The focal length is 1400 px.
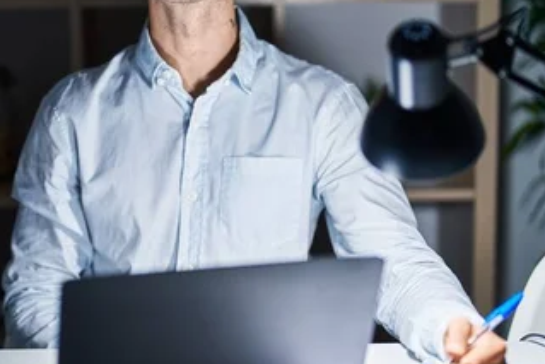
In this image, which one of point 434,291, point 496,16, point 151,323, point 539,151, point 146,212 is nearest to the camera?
point 151,323

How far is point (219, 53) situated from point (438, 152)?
109 centimetres

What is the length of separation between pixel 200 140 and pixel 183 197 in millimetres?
106

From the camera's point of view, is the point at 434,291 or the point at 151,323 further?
the point at 434,291

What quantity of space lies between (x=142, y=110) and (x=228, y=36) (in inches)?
8.2

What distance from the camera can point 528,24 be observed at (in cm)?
321

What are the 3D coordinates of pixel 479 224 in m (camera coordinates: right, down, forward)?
(0.43, 0.09, 2.98)

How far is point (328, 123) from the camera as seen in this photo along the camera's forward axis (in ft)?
8.30

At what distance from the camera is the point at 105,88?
98.9 inches

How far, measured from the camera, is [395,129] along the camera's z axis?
149 centimetres

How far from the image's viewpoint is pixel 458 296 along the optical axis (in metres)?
2.04

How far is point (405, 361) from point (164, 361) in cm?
47

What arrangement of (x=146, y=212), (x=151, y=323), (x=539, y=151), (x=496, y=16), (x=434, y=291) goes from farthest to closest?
1. (x=539, y=151)
2. (x=496, y=16)
3. (x=146, y=212)
4. (x=434, y=291)
5. (x=151, y=323)

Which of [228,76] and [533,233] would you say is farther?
[533,233]

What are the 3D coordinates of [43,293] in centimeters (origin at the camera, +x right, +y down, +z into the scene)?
(-37, 18, 227)

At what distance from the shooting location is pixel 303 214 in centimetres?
251

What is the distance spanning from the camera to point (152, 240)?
8.00 ft

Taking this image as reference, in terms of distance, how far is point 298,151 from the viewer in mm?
2504

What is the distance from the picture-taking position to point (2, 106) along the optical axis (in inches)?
121

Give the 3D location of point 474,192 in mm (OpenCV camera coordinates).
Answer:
(423, 21, 2971)

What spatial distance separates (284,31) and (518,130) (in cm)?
59

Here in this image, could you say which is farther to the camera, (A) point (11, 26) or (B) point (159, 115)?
(A) point (11, 26)

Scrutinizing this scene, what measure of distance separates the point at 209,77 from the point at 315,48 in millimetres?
774
